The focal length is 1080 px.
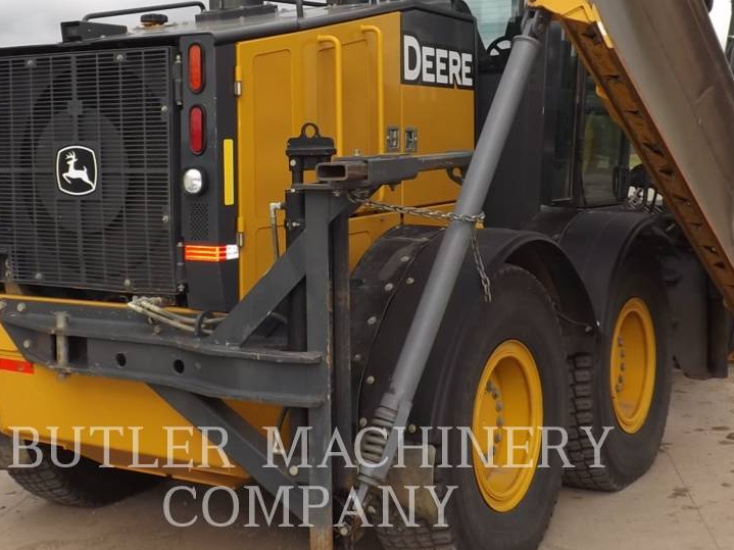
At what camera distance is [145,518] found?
484cm

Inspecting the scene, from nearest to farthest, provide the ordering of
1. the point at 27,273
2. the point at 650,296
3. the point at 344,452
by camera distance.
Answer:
1. the point at 344,452
2. the point at 27,273
3. the point at 650,296

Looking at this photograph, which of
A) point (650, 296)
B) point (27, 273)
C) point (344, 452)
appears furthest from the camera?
point (650, 296)

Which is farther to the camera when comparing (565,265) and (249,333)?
(565,265)

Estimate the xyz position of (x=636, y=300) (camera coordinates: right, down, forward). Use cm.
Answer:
(136, 12, 563)

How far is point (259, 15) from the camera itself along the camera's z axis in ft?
15.2

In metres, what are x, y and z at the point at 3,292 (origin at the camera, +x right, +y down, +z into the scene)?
(-1.49, 0.07, 4.36)

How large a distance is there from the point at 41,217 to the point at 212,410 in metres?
1.09

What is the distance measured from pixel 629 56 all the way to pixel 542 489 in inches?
68.1

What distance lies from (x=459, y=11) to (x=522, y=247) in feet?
4.58

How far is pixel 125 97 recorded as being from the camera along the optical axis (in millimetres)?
3908

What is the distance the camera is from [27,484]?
4.73 metres

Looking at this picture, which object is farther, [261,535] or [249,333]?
[261,535]

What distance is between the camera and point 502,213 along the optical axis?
5215mm

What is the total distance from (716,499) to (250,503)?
84.3 inches

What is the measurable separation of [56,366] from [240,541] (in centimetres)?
111

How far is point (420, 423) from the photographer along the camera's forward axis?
372 cm

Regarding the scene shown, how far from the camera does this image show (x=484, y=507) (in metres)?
3.99

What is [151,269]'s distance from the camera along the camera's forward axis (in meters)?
3.94

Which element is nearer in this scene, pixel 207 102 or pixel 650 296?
pixel 207 102

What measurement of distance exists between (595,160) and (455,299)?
2.40 metres

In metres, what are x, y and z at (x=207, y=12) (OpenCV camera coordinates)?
(-0.72, -1.18, 4.77)

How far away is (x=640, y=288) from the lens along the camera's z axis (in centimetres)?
564
